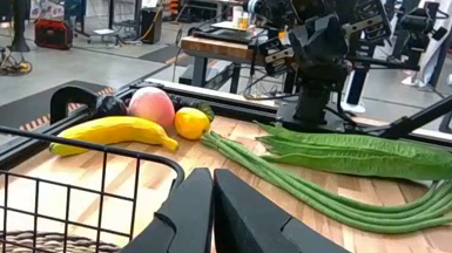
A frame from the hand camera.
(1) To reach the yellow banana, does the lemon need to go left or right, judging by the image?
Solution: left
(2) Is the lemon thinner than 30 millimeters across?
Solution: no
